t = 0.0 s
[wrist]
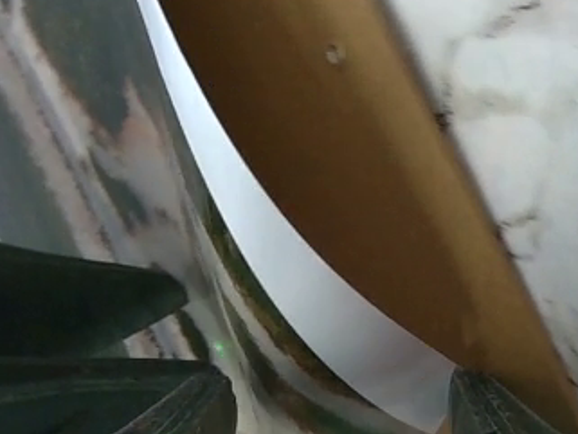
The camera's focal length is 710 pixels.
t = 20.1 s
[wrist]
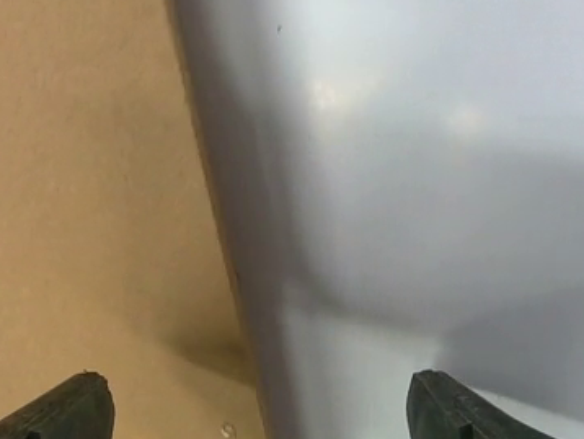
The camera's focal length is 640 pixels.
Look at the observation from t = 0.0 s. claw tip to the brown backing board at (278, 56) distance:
7.0 cm
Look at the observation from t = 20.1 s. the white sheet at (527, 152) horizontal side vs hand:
right
